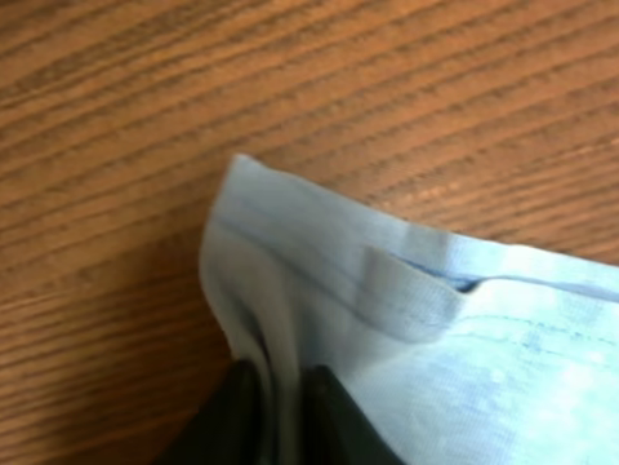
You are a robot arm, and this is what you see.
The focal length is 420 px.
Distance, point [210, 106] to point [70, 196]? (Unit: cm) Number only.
4.1
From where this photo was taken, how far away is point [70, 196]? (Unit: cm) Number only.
9.9
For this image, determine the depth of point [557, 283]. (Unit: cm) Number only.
9.9
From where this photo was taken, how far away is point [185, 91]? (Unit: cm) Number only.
10.4
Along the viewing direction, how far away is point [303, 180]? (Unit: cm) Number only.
10.0
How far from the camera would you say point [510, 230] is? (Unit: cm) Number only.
10.1
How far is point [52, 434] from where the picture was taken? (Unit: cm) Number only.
9.1
